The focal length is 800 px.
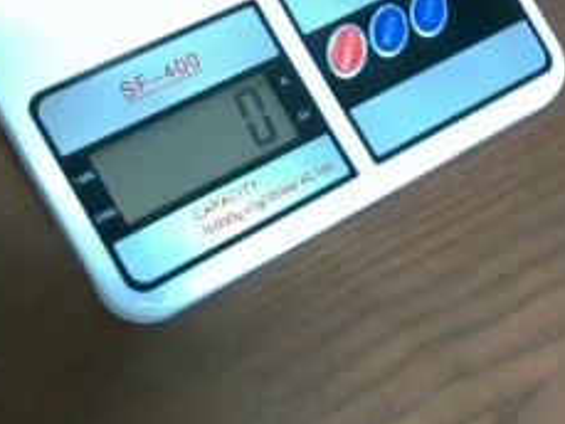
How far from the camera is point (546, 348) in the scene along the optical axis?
0.223m

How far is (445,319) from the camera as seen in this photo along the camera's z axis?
0.220 metres

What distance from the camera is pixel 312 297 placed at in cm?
21.4

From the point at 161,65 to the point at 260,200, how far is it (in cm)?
4.3

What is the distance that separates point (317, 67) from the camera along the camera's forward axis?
0.718ft

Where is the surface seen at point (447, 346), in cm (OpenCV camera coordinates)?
(4.5, 3.7, 21.7)

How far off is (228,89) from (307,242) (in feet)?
0.151

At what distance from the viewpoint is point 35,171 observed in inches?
7.54

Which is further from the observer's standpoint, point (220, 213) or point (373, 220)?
point (373, 220)

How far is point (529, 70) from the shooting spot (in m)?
0.237

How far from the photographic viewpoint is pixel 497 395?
0.706ft

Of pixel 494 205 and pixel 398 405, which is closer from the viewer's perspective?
pixel 398 405

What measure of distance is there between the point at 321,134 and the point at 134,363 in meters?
0.077

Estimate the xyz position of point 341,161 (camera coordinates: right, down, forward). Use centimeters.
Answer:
(1.5, -1.3, 21.4)

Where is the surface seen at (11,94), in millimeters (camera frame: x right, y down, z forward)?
(-66, -28, 195)

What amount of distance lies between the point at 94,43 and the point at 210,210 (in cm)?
5.1

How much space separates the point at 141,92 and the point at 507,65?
0.105m

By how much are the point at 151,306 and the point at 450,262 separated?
86 millimetres

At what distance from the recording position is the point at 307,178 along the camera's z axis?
0.690ft

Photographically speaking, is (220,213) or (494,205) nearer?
(220,213)

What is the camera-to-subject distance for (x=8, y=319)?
0.642ft
